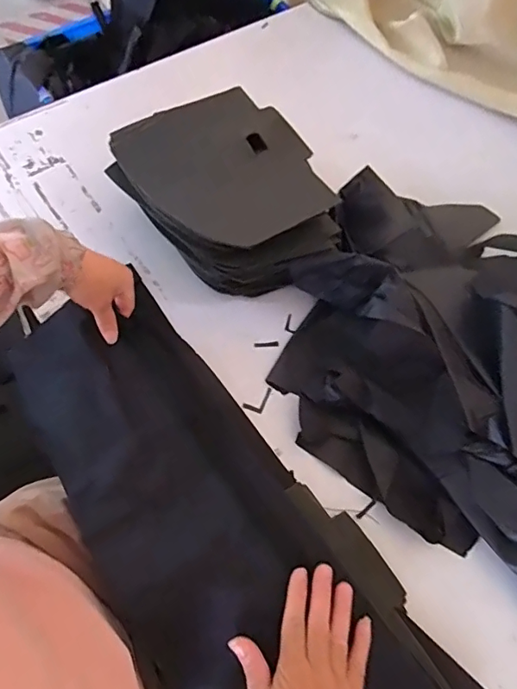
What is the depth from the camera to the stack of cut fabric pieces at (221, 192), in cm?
61.5
